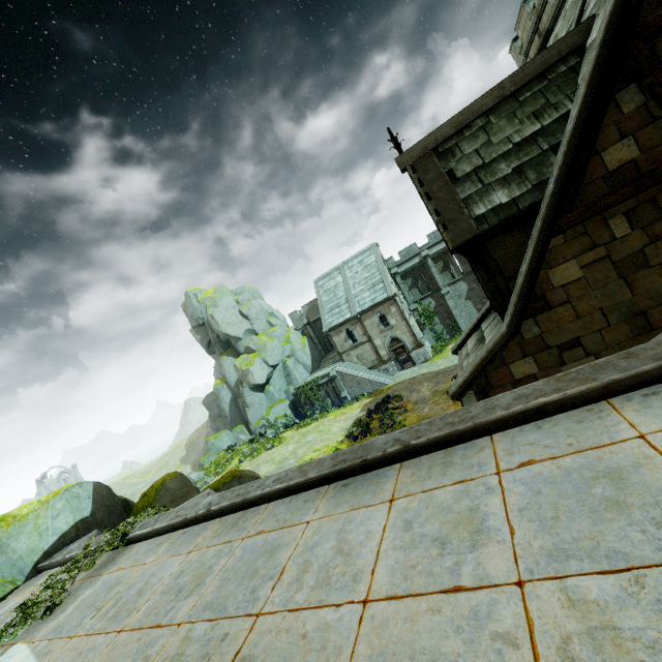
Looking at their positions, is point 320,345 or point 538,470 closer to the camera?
point 538,470

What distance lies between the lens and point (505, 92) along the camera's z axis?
8430 mm

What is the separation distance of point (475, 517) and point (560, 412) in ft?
5.65

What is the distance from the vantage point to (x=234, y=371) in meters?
41.8

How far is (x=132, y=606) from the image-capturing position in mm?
4914

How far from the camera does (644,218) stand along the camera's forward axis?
6672 millimetres

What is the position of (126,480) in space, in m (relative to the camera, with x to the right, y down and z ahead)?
(-42.39, 31.02, 68.69)

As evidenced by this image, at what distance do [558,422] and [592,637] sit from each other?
2.36 meters

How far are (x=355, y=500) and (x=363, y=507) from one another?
0.91 feet

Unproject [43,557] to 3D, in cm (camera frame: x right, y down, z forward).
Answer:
(-823, 648, 949)

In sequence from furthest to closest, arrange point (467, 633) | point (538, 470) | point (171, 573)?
1. point (171, 573)
2. point (538, 470)
3. point (467, 633)

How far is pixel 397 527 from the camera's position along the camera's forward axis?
3.57 meters

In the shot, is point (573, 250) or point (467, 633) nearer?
point (467, 633)

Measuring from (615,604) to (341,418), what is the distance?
2850 centimetres

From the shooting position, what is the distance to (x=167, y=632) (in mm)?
3920

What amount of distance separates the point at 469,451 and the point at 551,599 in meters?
2.07

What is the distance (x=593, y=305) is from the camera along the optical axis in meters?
7.27

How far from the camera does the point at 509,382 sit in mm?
8180

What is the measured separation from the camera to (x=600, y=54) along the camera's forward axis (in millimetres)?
6195

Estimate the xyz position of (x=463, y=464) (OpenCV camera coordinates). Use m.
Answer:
(1.60, 1.62, 3.99)

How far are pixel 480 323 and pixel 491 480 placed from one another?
9190 mm

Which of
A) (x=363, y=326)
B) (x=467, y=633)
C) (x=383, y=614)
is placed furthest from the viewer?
(x=363, y=326)
